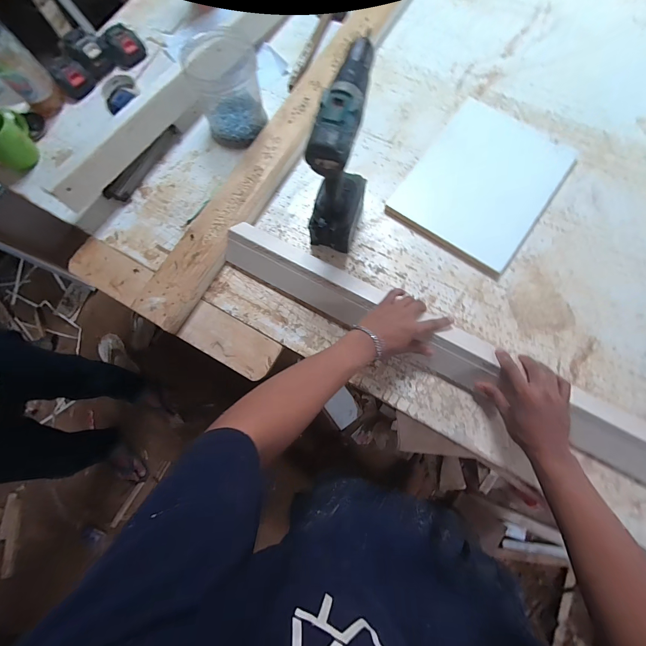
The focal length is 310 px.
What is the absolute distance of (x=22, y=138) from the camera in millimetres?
719

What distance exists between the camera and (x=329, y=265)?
2.054 feet

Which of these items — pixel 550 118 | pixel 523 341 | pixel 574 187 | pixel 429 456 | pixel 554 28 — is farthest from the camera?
pixel 429 456

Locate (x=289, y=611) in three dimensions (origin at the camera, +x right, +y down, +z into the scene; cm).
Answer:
(-2.1, 18.0, 19.6)

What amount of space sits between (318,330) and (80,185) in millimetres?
560

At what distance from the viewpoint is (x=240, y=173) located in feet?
2.306

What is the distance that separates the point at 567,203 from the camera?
2.161 ft

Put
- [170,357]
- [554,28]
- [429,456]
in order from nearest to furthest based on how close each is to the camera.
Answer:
[554,28], [429,456], [170,357]

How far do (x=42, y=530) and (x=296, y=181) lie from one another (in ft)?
5.847

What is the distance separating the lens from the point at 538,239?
2.089 feet

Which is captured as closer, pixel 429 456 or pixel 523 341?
pixel 523 341

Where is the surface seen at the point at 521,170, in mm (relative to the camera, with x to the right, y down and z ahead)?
(428, -329, 675)

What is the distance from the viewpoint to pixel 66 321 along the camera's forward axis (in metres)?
1.535

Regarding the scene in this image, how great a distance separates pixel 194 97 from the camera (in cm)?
71.4

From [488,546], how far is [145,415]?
4.831 feet

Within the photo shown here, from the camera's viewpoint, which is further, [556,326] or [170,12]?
[170,12]

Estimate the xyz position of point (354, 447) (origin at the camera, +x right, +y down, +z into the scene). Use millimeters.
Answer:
(133, 532, 1338)

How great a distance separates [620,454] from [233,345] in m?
0.689

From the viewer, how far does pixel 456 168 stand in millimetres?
696

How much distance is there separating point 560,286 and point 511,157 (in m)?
0.303

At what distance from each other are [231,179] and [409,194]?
15.62 inches

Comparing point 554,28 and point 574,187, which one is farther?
point 554,28

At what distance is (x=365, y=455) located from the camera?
132.2 cm
